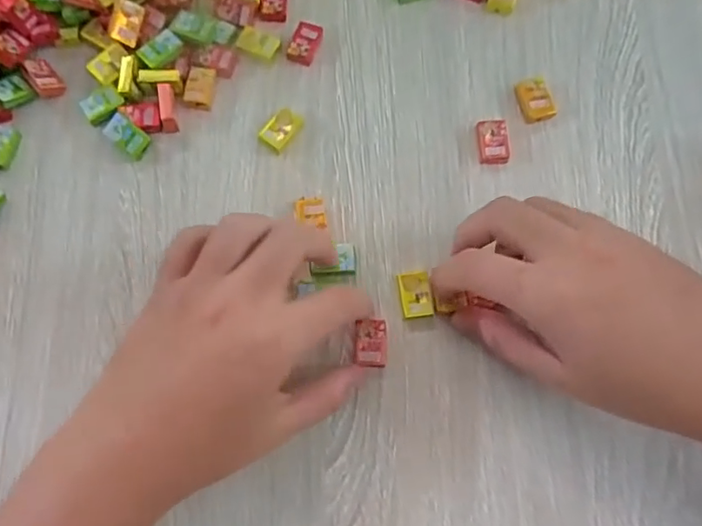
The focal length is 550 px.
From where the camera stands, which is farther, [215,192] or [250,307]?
[215,192]

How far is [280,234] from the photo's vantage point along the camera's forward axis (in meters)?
0.258

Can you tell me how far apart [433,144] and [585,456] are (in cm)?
19.2

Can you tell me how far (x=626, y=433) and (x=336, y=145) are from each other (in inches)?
8.84

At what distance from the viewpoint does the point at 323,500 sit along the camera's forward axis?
0.931 feet

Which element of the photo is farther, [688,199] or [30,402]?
[688,199]

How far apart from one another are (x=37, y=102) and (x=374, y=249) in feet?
0.762

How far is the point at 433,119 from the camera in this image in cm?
34.7

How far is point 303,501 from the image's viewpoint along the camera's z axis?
283 mm

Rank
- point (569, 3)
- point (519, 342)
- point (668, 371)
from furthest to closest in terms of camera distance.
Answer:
point (569, 3) → point (519, 342) → point (668, 371)

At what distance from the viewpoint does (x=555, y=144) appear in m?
0.347

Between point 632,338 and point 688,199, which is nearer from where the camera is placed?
point 632,338

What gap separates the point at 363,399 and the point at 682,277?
0.528 ft

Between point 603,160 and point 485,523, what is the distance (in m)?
0.220

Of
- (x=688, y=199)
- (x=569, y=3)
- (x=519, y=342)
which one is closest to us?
(x=519, y=342)

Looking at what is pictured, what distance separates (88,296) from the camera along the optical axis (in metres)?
0.306

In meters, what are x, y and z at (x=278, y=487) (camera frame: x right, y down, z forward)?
(-0.038, 0.117, 0.285)

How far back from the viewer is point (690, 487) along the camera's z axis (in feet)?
0.975

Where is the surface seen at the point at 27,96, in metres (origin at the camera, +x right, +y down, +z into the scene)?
(-0.202, -0.104, 0.325)

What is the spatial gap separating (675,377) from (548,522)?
0.351 ft

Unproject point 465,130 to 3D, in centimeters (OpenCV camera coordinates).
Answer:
(6.9, -8.2, 34.7)

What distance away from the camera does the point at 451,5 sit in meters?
0.372

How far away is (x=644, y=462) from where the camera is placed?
29.9 cm
